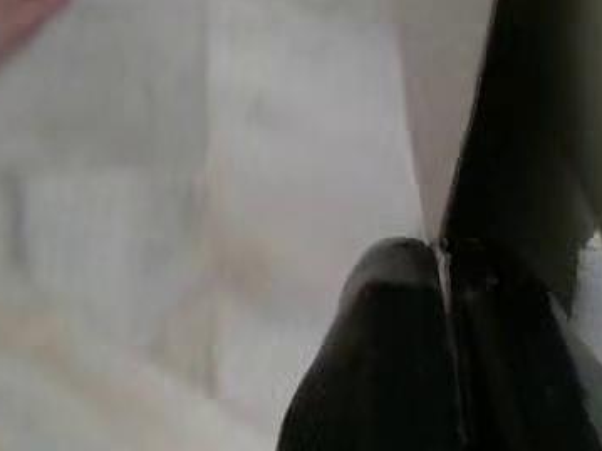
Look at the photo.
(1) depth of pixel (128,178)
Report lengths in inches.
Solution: Estimated at 27.5 inches.
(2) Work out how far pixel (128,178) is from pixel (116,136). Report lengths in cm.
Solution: 4.3 centimetres
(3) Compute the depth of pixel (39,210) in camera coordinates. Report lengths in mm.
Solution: Roughly 750 millimetres from the viewpoint.
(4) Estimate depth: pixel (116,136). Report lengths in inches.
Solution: 27.4 inches from the camera.
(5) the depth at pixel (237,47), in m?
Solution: It's 0.657 metres away.
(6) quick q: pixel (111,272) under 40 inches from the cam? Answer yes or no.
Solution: Yes
